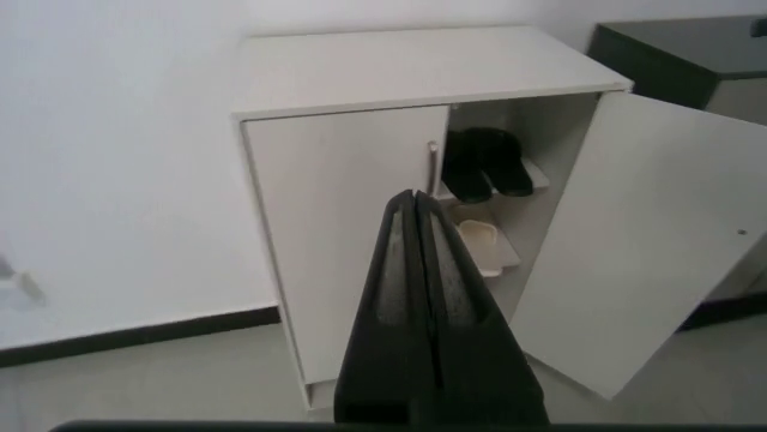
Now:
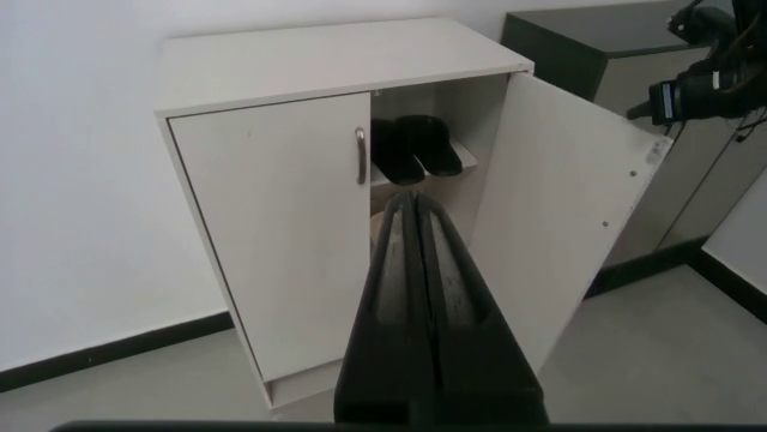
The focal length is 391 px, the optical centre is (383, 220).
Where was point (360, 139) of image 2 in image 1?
[432, 153]
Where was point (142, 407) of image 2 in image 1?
[189, 389]
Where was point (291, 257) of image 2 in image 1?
[347, 266]
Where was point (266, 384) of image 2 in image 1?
[307, 385]
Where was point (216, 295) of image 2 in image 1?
[268, 290]
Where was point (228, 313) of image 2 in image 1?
[277, 308]
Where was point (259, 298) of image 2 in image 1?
[311, 302]
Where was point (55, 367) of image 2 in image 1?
[117, 340]
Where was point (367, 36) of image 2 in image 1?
[447, 44]
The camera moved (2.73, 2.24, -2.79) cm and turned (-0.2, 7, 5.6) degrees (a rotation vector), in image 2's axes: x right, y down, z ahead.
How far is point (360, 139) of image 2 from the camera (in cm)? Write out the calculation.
Match in image 1: (432, 153)
Lens distortion: small
With the camera's turn undone = (432, 153) rotated by (0.2, -7, -5.6) degrees = (377, 150)
Shift in x = 377 − 360 = 17 px
Pixels from centre = 377 − 383 = -6 px
Depth = (focal length × move right − pixels from centre × move ahead) ÷ shift = (391 × 2.73 − (-6) × (-2.79)) ÷ 17 = (1067.43 − 16.74) ÷ 17 = 1050.69 ÷ 17 = 61.8 cm
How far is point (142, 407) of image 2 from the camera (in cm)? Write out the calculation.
Match in image 1: (189, 389)
Lens distortion: small
With the camera's turn undone = (189, 389) rotated by (0.2, -7, -5.6) degrees = (145, 421)
Shift in y = 421 − 407 = 14 px
Pixels from centre = 421 − 220 = 201 px
Depth = (focal length × move down − pixels from centre × move ahead) ÷ shift = (391 × 2.24 − 201 × (-2.79)) ÷ 14 = (875.84 − (-560.79)) ÷ 14 = 1436.63 ÷ 14 = 102.6 cm
